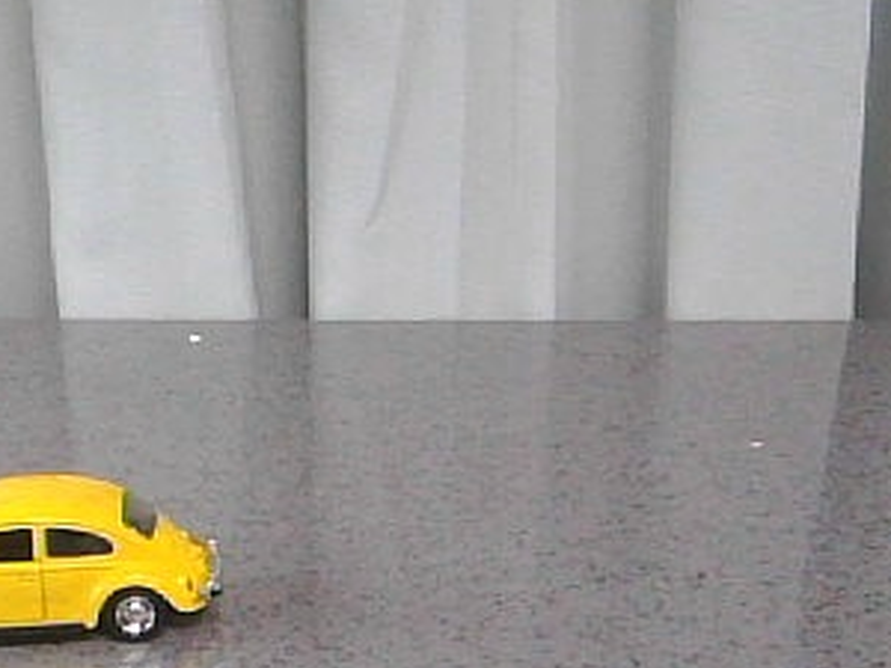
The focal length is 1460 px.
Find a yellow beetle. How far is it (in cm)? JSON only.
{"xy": [49, 550], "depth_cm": 41.4}
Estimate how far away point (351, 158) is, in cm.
71.6
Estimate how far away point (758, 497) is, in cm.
52.7
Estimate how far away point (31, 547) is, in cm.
41.3
